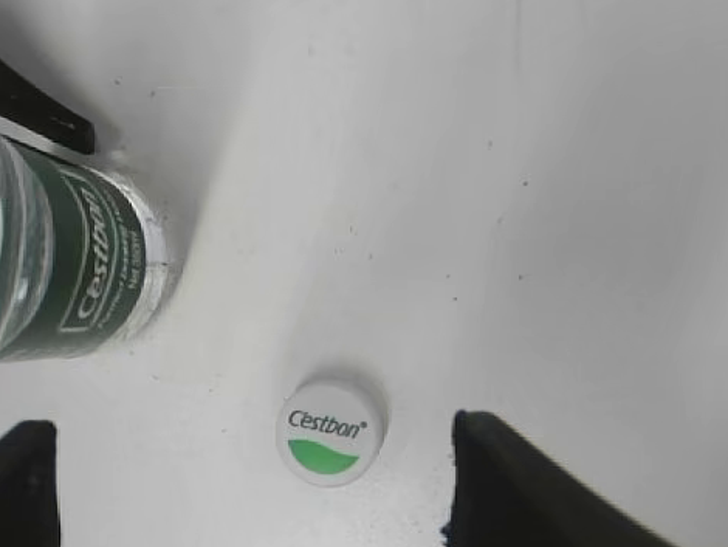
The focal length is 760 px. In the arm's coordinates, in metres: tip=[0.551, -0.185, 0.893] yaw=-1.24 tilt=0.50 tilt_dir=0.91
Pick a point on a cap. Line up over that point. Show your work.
Cap: at (335, 428)
Where the gripper would land: (353, 397)
Offset right in the image ~ -0.005 m
Offset up in the image ~ -0.009 m
Image right, in the arm's axes = (cos(yaw), sin(yaw)) = (cos(-1.24), sin(-1.24)) = (0.325, -0.946)
Image up, in the arm's axes = (-sin(yaw), cos(yaw)) = (0.946, 0.325)
Move = offset right * image right + offset up * image up = -0.005 * (0.325, -0.946) + (-0.009) * (0.946, 0.325) = (-0.010, 0.002) m
Goal = tip + move = (0.551, -0.185) + (-0.010, 0.002) = (0.541, -0.183) m
Length of the move = sqrt((-0.010)**2 + 0.002**2) = 0.010 m
Lined up already (within 0.02 m)? 0.010 < 0.02, so yes
